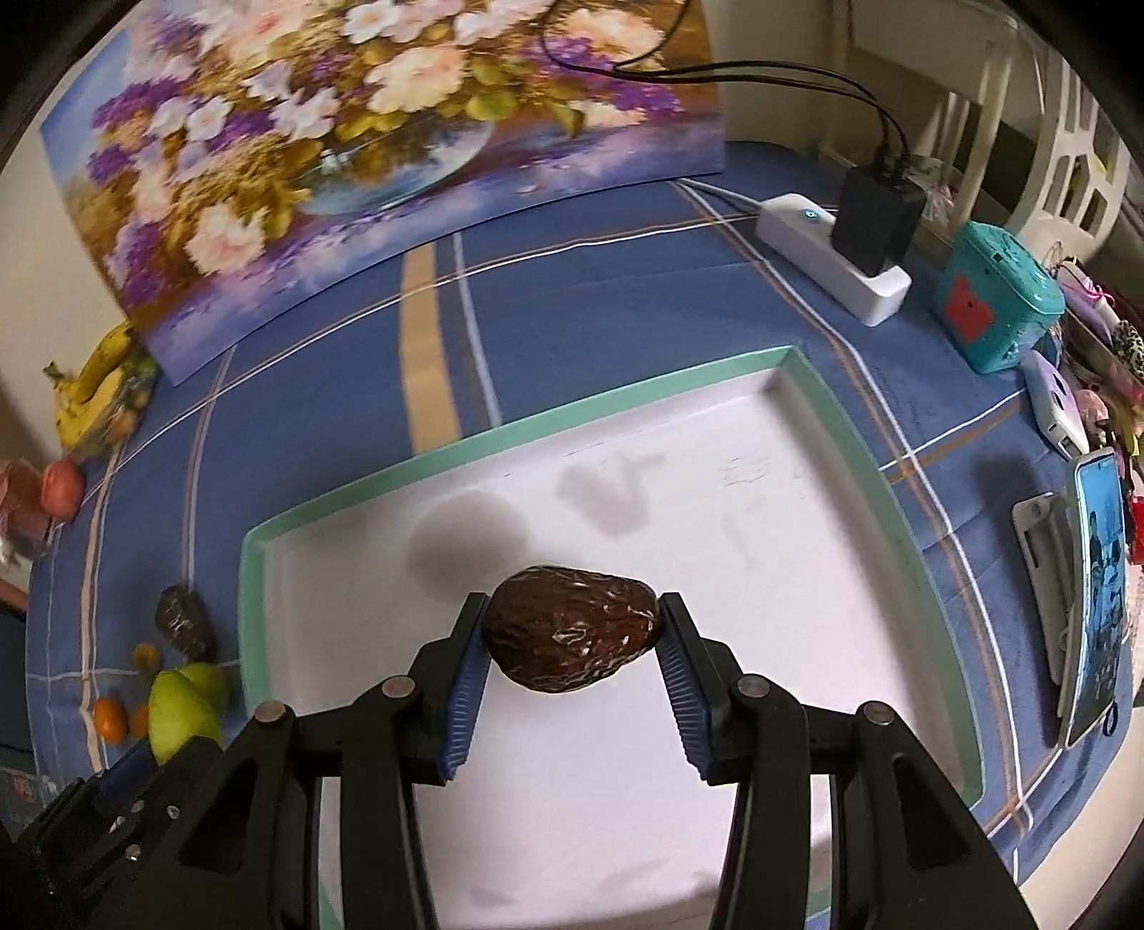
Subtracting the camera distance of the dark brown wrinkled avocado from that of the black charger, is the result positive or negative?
Positive.
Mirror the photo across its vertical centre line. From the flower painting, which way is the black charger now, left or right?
Left.
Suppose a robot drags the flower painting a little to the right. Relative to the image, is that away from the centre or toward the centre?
Toward the centre.
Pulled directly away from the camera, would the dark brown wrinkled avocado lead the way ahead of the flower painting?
No.
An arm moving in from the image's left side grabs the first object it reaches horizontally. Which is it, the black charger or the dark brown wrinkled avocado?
The dark brown wrinkled avocado.
